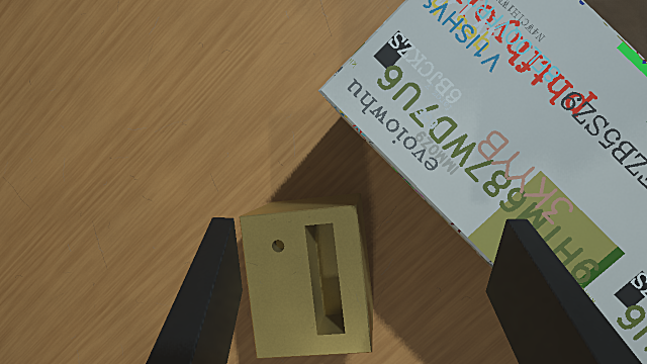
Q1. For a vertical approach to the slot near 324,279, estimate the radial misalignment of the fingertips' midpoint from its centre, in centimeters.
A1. 3

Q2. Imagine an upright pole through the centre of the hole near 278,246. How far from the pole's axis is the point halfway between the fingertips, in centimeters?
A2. 4

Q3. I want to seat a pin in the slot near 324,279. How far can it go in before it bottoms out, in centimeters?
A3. 2

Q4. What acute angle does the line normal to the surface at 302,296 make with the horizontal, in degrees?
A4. 90

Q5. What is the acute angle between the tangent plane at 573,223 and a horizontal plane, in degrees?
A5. 0

